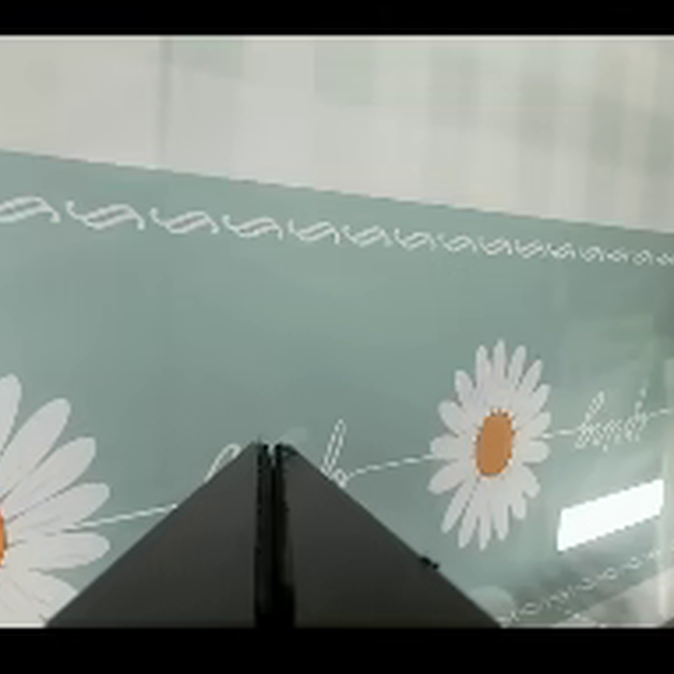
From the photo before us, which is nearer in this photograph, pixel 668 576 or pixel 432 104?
pixel 432 104

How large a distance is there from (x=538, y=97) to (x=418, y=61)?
0.106 m

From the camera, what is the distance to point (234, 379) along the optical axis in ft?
1.149

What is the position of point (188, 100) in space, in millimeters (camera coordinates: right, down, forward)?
(-56, -90, 320)

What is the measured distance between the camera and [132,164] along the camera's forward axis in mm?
306

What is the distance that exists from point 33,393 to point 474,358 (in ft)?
0.844

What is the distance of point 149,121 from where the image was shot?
1.014 feet

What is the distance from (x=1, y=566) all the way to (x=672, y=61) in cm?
53.3

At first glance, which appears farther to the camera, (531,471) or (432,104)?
(531,471)

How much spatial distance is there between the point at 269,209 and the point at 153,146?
0.202 feet

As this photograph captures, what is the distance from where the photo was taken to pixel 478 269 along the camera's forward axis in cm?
46.4

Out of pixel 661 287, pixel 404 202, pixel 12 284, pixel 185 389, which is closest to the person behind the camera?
pixel 12 284

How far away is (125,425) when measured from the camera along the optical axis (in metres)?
0.315

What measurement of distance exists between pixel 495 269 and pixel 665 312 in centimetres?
21.8

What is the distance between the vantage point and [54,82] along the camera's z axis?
281 mm

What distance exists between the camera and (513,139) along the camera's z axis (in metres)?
0.474

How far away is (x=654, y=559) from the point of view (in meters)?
0.665

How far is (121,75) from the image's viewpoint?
0.981ft

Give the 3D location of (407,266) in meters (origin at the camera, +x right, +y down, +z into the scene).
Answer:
(0.035, -0.035, 0.422)

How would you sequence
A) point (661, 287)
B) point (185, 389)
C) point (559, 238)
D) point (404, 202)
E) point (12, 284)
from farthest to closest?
point (661, 287) → point (559, 238) → point (404, 202) → point (185, 389) → point (12, 284)

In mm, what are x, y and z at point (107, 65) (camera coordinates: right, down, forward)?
(-81, -96, 295)

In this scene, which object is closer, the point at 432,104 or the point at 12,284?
the point at 12,284

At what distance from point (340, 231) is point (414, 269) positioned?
56 mm
